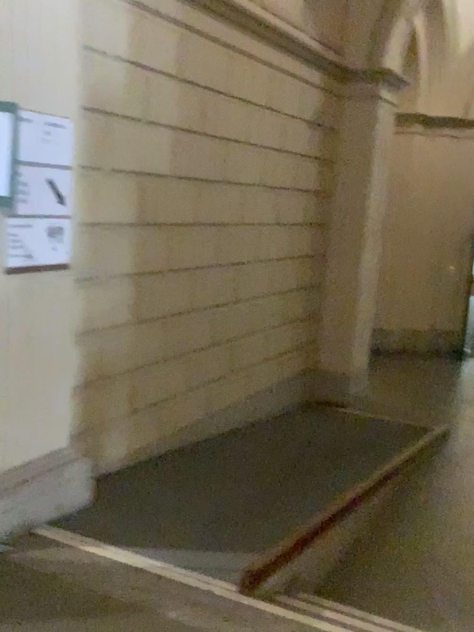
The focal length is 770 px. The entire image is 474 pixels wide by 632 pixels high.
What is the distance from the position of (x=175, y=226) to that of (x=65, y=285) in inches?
50.1

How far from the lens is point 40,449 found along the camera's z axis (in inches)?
141

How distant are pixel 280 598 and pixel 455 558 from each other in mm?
1707

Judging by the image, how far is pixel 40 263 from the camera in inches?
134

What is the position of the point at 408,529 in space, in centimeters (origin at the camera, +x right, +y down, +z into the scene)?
(103, 128, 466)

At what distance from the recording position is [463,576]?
4159mm

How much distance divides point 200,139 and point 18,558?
283 centimetres

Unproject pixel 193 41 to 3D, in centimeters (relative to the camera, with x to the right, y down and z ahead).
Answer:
(-27, -166, 470)

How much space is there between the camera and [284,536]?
368 centimetres

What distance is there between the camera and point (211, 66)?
4918 millimetres

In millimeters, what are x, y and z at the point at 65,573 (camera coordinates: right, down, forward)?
(-680, 1023, 3028)

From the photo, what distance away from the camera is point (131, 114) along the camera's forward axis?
4.19 m

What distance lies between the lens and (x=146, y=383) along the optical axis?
465cm

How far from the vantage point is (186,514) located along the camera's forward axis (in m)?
3.81

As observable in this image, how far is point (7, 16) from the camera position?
3.04 meters
